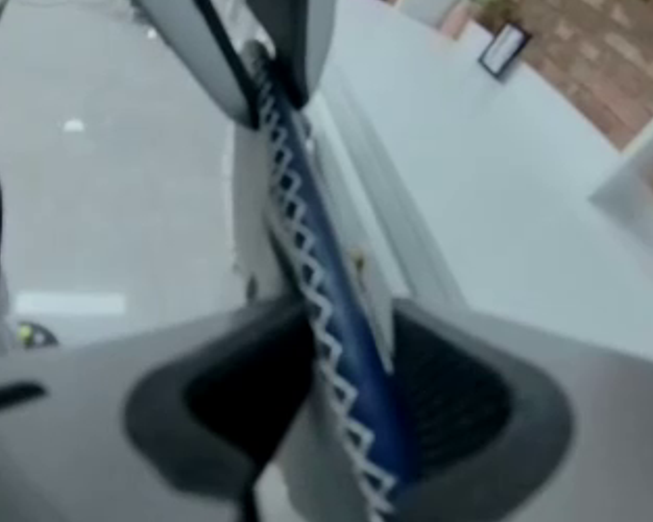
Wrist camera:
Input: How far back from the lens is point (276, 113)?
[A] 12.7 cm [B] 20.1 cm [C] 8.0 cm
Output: [A]
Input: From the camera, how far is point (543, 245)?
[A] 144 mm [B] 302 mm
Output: [B]
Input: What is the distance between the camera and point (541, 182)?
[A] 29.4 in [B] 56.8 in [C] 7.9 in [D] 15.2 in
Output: [D]
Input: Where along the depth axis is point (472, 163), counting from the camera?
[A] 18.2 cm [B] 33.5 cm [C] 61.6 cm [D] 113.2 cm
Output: [B]
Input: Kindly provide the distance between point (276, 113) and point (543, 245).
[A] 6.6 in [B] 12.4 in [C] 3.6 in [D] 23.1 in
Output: [B]
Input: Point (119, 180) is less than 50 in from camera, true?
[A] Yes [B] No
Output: [A]
